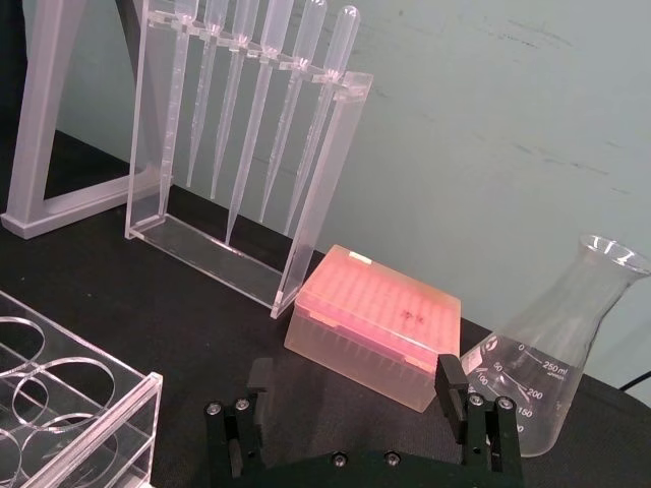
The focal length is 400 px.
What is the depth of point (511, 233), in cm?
64.7
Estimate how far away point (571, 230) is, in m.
0.616
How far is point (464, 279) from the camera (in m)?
0.712
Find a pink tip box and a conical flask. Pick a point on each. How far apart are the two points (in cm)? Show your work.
Pink tip box: pixel (369, 322), depth ≈ 26.8 cm
Conical flask: pixel (532, 361), depth ≈ 26.6 cm
Difference across the image ≈ 11.2 cm
Depth difference = 26.8 - 26.6 = 0.2 cm
Distance = sqrt(difference across the image^2 + depth difference^2) = sqrt(11.2^2 + 0.2^2) = 11.2 cm
